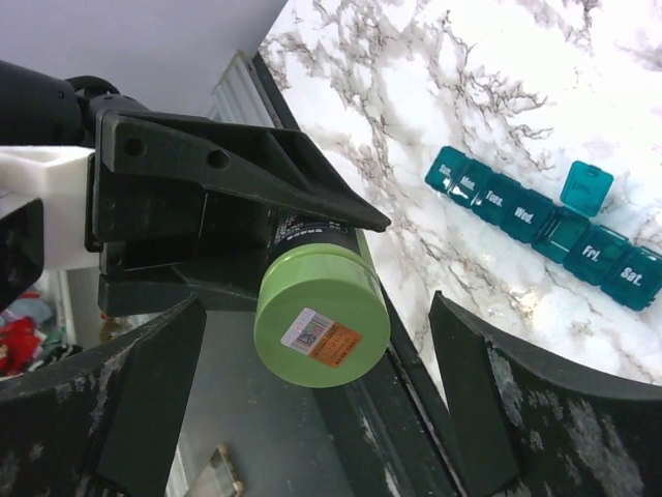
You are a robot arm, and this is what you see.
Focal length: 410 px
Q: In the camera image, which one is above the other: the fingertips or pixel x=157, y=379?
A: The fingertips
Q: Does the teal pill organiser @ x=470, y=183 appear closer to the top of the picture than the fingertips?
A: Yes
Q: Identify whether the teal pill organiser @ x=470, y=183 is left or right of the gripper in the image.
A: Right
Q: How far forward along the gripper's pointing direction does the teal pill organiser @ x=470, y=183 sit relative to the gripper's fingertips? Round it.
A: Around 19 cm
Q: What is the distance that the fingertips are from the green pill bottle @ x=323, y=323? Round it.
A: Around 1 cm
